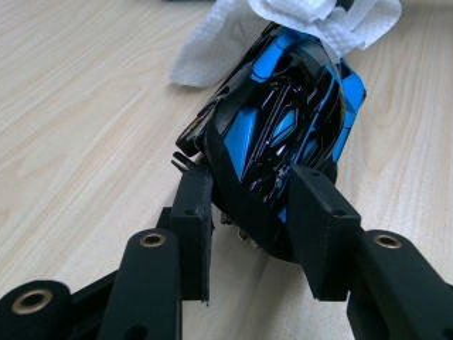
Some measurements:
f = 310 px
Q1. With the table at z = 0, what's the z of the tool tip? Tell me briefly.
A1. I'd estimate 3.7 cm.

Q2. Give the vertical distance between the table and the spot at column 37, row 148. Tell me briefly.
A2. It's 0.0 cm up.

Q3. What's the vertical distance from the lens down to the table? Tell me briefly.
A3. The camera is at 13.1 cm.

